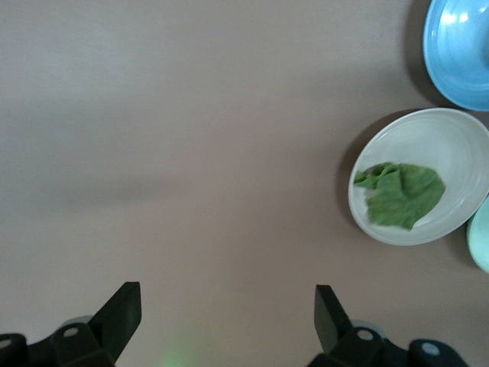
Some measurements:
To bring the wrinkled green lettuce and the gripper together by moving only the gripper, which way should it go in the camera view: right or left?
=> right
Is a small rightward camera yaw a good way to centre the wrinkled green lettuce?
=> yes
